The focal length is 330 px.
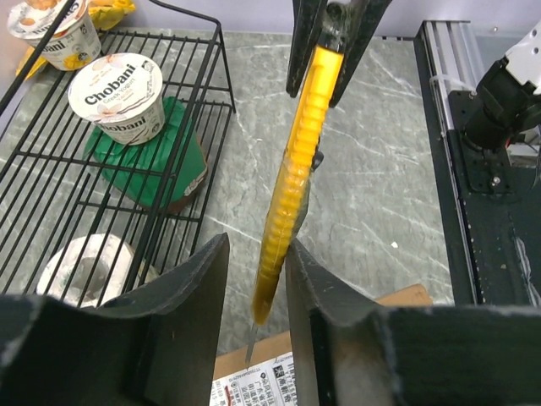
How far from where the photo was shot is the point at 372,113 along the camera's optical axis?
0.565 metres

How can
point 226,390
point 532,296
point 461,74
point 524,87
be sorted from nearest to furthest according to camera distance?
point 226,390, point 524,87, point 532,296, point 461,74

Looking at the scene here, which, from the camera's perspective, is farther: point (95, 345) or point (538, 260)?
point (538, 260)

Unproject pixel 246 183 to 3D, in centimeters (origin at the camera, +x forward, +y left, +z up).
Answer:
(50.6, 3.5, 3.2)

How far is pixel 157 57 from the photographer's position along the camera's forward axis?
2.060ft

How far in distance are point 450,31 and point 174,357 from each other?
79.0cm

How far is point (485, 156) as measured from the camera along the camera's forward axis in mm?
510

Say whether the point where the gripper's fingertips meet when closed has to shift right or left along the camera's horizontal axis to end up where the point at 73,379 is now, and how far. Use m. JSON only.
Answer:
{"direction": "left", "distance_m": 0.019}

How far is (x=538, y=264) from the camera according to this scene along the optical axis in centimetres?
44.5

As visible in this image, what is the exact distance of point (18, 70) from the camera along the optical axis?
571 millimetres

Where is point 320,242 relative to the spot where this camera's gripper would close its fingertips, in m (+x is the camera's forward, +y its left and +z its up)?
(0.317, -0.078, -0.035)

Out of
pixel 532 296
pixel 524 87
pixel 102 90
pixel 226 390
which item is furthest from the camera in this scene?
pixel 532 296

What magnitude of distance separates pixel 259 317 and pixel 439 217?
1.402ft

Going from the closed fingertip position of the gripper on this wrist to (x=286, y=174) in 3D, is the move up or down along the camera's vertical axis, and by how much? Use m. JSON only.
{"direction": "up", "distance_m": 0.028}

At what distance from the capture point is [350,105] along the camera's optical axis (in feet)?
1.878

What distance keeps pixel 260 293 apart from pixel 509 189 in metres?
0.510

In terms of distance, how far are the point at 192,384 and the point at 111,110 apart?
0.995 ft

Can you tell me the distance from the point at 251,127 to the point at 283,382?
0.415 m

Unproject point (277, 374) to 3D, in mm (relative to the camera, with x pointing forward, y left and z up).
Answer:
(228, -6, -117)

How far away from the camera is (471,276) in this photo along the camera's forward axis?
444 millimetres

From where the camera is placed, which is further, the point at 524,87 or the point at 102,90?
the point at 524,87

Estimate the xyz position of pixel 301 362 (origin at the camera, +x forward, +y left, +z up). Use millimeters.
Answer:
(84, -8, -40)

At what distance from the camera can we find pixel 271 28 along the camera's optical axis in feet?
2.231

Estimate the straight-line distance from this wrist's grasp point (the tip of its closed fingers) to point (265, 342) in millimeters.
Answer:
121

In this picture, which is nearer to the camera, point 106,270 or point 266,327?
point 106,270

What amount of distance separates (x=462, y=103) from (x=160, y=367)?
2.104 ft

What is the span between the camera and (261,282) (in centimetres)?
13.1
